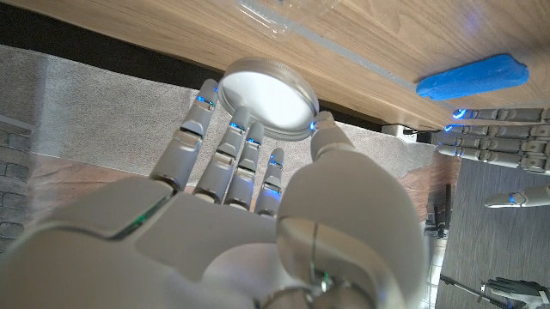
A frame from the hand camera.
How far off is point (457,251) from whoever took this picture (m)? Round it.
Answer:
1.50 m from the camera.
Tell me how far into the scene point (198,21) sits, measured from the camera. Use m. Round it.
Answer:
Roughly 0.31 m from the viewpoint.
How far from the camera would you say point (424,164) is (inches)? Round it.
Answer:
Maybe 34 in.
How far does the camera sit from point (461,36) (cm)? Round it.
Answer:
Around 27 cm.
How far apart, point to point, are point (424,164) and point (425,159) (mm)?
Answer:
I'd say 24 mm.
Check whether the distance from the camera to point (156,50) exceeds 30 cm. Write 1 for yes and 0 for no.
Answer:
1
